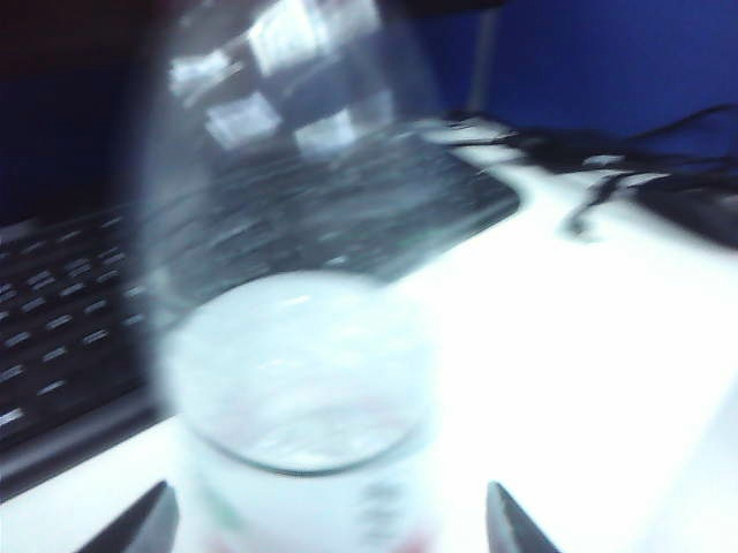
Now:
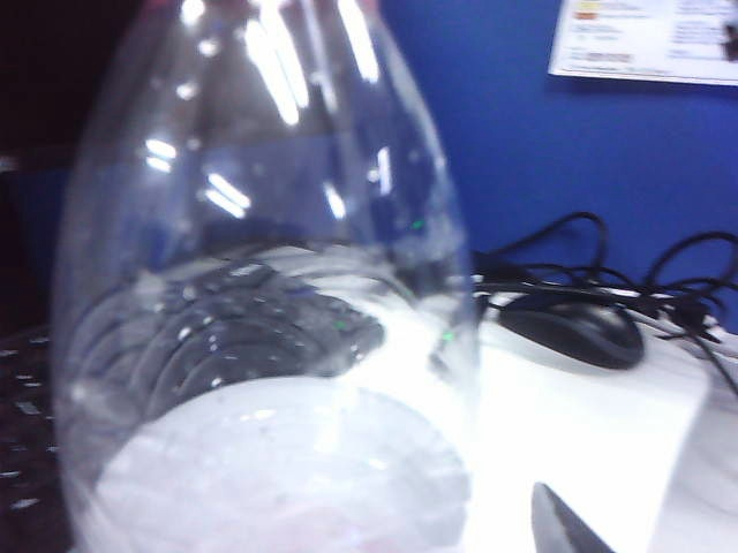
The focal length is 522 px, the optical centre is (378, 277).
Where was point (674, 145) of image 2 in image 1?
out of view
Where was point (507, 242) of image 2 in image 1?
[647, 128]
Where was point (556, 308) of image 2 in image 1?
[691, 190]
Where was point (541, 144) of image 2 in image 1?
[703, 29]
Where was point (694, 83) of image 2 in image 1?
out of view
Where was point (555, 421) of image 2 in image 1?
[671, 279]
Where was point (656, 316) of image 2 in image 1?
out of view
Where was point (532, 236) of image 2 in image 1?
[674, 124]
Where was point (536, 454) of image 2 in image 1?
[651, 300]
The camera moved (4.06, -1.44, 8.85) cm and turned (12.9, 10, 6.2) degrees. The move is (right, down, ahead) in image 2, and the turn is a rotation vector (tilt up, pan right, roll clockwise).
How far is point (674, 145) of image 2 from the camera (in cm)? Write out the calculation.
Same point in image 1: out of view, so can't triangulate
Depth: about 47.6 cm
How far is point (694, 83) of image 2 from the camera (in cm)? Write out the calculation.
Same point in image 1: out of view, so can't triangulate
Depth: about 45.2 cm
